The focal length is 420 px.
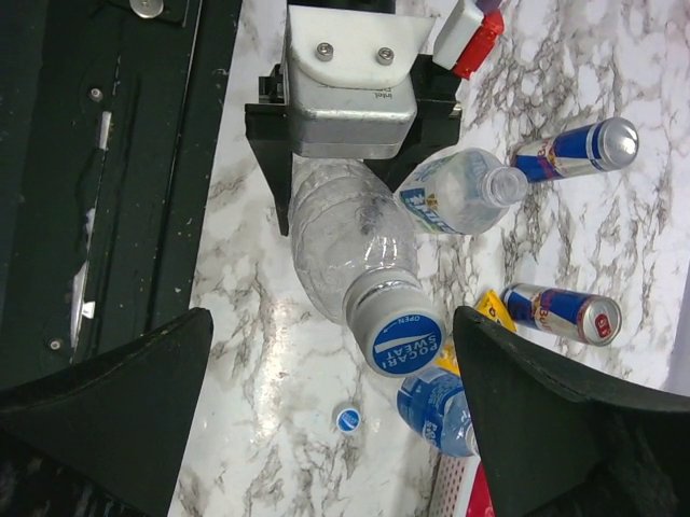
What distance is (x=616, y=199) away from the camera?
0.594 m

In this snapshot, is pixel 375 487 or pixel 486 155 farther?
pixel 375 487

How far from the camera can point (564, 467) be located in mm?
72

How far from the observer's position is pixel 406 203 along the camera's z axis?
0.410 meters

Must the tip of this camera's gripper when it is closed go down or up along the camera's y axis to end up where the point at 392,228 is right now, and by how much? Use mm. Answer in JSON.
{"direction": "up", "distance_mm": 33}

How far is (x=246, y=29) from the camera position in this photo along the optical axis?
1.433ft

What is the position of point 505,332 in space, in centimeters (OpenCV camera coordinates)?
(4.2, 1.9, 11.3)

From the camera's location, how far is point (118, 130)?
40.6cm

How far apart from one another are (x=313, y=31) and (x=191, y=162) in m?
0.333

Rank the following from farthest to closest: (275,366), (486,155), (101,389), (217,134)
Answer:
(275,366) → (217,134) → (486,155) → (101,389)

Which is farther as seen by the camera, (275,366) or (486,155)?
(275,366)

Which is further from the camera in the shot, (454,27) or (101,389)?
(454,27)

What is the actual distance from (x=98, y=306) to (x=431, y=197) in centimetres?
33.5

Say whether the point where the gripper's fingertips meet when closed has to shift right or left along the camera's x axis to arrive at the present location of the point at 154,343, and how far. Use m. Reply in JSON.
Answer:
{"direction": "left", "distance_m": 0.044}

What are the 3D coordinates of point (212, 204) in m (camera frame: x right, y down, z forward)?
(-0.139, -0.058, 0.436)

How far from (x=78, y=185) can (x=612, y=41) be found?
2.252ft

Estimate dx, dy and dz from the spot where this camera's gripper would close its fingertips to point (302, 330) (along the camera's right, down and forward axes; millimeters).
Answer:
(-44, 58, 323)

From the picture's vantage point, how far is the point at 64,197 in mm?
395

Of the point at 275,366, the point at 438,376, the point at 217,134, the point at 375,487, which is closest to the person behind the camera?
the point at 438,376

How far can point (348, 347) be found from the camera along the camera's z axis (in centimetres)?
48.9

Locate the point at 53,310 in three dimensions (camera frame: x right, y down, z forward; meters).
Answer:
(-0.279, 0.047, 0.397)

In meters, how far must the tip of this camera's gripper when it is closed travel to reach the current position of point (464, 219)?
0.234

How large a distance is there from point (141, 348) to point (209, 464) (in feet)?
1.345

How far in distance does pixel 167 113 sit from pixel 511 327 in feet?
1.526

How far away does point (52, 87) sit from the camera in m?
0.387

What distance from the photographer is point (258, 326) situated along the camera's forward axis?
1.501 feet

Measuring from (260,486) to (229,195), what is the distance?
0.322m
